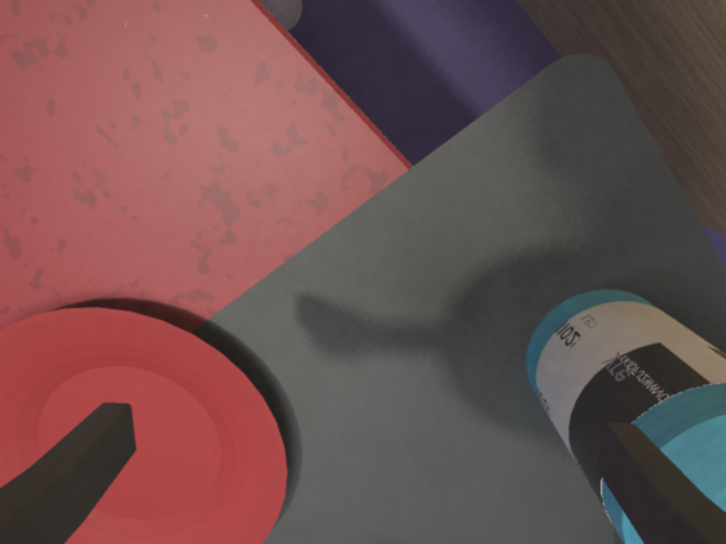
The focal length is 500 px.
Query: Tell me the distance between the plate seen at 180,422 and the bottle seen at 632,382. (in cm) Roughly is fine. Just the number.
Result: 19
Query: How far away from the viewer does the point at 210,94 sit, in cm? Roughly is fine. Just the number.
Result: 20
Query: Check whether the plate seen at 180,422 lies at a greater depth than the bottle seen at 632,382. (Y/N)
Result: Y
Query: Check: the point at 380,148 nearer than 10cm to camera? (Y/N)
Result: N
